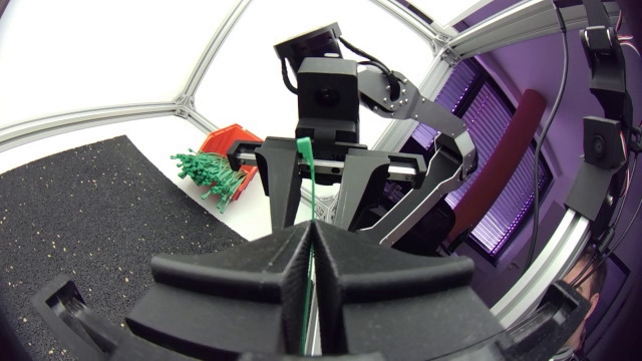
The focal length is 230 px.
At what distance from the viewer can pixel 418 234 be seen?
1.286 m

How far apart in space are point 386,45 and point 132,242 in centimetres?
86.7

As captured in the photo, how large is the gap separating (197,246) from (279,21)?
74.6cm

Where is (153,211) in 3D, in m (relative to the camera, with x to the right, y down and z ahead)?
(-0.293, 0.089, 0.344)

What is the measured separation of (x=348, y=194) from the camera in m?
0.136

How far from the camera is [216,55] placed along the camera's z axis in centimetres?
74.4

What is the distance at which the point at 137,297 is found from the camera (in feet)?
0.646

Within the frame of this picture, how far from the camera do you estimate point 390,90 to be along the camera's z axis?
0.243 m

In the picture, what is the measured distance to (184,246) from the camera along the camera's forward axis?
332 millimetres

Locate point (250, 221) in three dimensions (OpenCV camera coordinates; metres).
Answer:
(-0.150, 0.142, 0.533)

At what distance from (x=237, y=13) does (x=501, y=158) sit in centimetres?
258.1

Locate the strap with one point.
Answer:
(305, 146)

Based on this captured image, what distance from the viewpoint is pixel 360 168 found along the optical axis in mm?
146

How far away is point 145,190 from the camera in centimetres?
36.7

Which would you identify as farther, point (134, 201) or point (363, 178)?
point (134, 201)

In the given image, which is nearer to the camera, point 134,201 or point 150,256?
point 150,256

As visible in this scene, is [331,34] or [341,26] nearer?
[331,34]

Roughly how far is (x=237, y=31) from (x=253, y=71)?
0.595 ft
